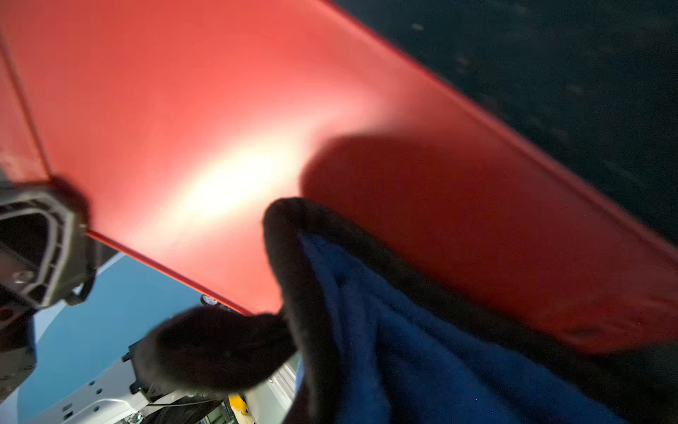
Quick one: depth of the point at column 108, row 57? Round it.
The point at column 108, row 57 sits 3 inches from the camera.
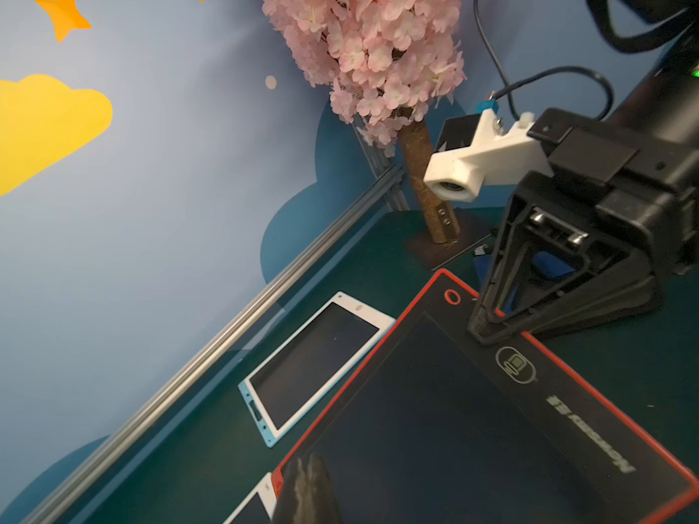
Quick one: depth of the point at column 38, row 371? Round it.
The point at column 38, row 371 sits 19 inches from the camera.
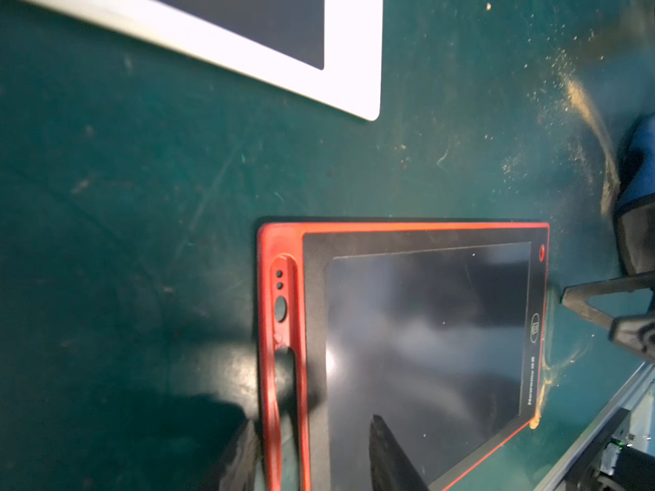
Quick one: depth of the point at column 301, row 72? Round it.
The point at column 301, row 72 sits 4 inches from the camera.
